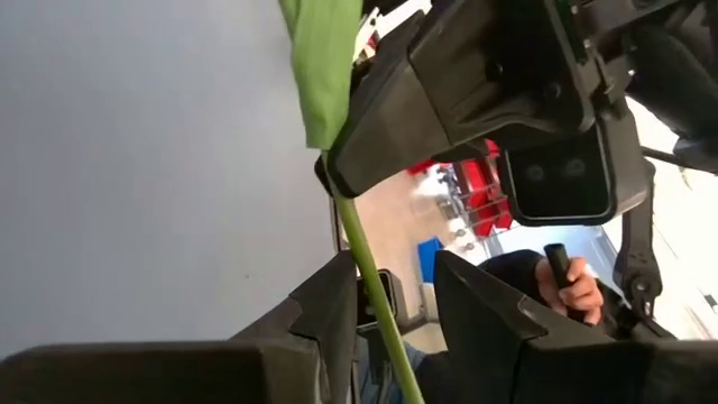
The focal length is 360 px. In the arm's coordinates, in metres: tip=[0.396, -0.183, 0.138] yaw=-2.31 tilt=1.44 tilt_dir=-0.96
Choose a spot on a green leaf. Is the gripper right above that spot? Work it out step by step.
Green leaf: pixel (322, 62)
Where the gripper would land: (113, 388)
Gap right in the picture ≈ -0.057 m (measured parallel to the ground, though from here the point appears right of the landing spot)
Gap up in the picture ≈ 0.017 m
Picture right, in the arm's axes = (cos(yaw), sin(yaw)) = (cos(-2.31), sin(-2.31)) = (-0.674, -0.739)
Picture up, in the arm's axes = (-sin(yaw), cos(yaw)) = (0.739, -0.674)
Move = gap right × picture right + gap up × picture up = -0.057 × (-0.674, -0.739) + 0.017 × (0.739, -0.674) = (0.051, 0.031) m
New position = tip + move = (0.396, -0.183) + (0.051, 0.031) = (0.447, -0.152) m
Distance to move = √(0.051² + 0.031²) = 0.060 m
Lined up (within 0.02 m)? 0.060 ≥ 0.02, so no
